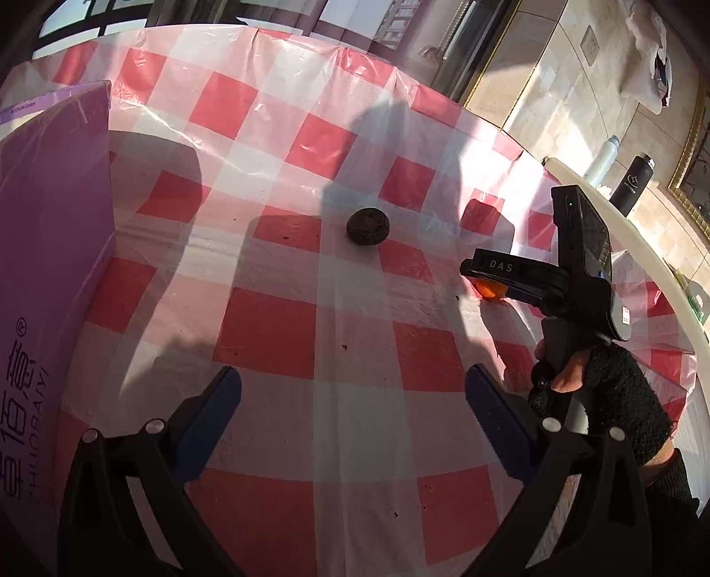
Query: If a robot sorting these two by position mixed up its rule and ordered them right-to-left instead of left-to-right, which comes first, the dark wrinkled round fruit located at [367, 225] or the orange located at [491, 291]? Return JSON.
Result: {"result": "the orange"}
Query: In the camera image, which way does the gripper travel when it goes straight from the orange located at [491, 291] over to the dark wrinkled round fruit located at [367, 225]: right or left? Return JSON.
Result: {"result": "left"}
